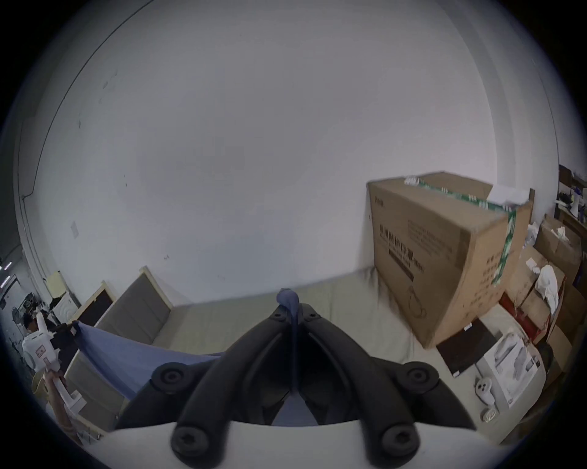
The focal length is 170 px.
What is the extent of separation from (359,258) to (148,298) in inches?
56.03

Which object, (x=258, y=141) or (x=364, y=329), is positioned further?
(x=258, y=141)

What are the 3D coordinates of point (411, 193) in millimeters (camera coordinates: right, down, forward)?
(428, -150, 528)

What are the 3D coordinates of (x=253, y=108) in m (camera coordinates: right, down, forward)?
(-0.180, -0.568, 0.636)

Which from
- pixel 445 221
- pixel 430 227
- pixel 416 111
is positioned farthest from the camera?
pixel 416 111

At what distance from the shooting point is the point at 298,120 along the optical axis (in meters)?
0.666

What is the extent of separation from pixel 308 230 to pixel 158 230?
0.903m

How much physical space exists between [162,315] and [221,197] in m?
0.987

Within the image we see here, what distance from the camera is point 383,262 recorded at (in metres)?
0.822

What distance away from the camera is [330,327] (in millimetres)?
78

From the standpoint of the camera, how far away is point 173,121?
620 millimetres

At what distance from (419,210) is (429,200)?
0.191 ft

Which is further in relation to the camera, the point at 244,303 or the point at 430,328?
the point at 244,303

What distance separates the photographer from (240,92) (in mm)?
597

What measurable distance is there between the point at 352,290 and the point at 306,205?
50.2cm

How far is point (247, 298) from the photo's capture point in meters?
1.018

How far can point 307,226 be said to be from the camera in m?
0.876

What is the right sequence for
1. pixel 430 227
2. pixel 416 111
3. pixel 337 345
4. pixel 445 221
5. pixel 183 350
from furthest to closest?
pixel 183 350
pixel 416 111
pixel 430 227
pixel 445 221
pixel 337 345

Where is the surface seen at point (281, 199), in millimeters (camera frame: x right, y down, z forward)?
(-57, -169, 818)

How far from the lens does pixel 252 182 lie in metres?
0.780

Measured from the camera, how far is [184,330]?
0.837 meters

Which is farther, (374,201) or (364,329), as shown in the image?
(374,201)

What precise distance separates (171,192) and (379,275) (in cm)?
124.1
